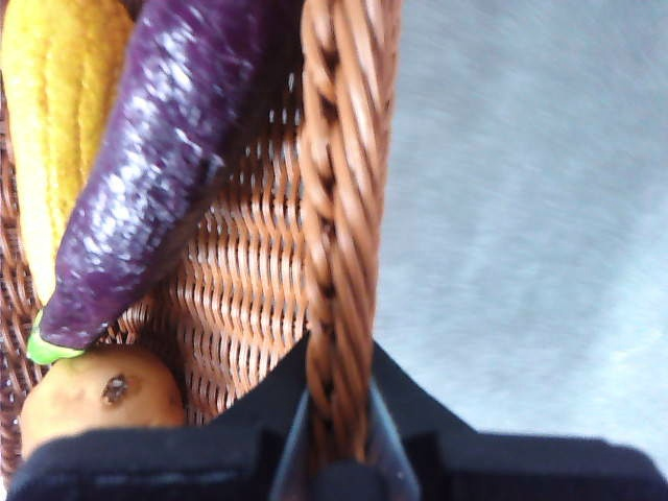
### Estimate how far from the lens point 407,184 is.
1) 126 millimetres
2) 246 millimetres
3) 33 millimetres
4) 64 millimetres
2

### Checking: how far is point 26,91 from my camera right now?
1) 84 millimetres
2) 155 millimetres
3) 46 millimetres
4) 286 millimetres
2

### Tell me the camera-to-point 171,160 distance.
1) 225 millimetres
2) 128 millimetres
2

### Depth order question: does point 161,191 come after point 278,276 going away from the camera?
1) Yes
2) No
2

